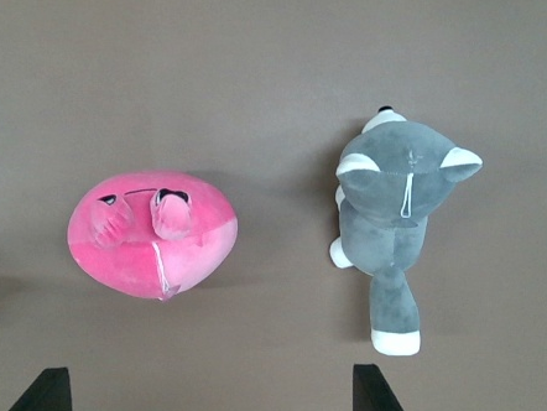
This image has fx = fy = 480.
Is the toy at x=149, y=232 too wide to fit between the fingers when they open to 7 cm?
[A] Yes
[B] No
A
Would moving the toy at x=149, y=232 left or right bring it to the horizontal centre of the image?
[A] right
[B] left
A
